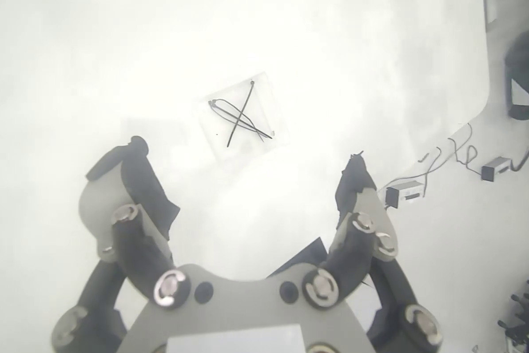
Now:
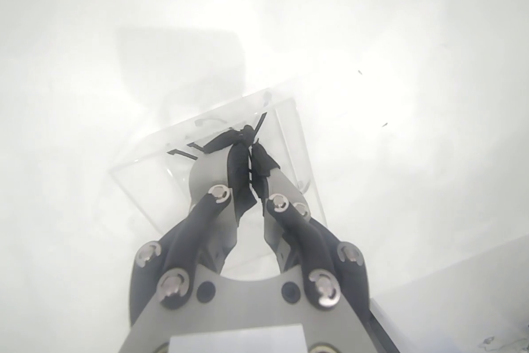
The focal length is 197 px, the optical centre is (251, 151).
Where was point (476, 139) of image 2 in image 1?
[353, 107]
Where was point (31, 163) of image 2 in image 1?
[130, 118]
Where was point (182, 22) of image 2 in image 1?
[213, 50]
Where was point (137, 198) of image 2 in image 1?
[184, 141]
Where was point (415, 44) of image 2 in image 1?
[311, 61]
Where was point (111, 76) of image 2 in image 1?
[180, 72]
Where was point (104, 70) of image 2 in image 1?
[177, 69]
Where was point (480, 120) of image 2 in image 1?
[351, 97]
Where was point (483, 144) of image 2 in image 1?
[358, 109]
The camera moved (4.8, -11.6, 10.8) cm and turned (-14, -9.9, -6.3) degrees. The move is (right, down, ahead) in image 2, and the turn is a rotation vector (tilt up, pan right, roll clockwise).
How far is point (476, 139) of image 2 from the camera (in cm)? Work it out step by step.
In image 1: (353, 107)
Lens distortion: small
With the camera's turn undone = (353, 107) rotated by (14, 9.9, 6.3) degrees = (422, 60)
Shift in y = 60 - 139 = -79 px
Pixels from centre = 60 - 151 = -91 px
Depth = (focal length · move down - pixels from centre · move ahead) / shift = (197 · (-11.6) - (-91) · 10.8) / (-79) = (-2285.2 - (-982.8)) / (-79) = -1302.4 / (-79) = 16.5 cm
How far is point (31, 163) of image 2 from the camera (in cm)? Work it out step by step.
In image 1: (130, 118)
Lens distortion: small
With the camera's turn undone = (130, 118) rotated by (14, 9.9, 6.3) degrees = (172, 59)
Shift in x = 172 - 31 = 141 px
Pixels from centre = 172 - 251 = -79 px
Depth = (focal length · move right - pixels from centre · move ahead) / shift = (197 · 4.8 - (-79) · 10.8) / 141 = (945.6 - (-853.2)) / 141 = 1798.8 / 141 = 12.8 cm
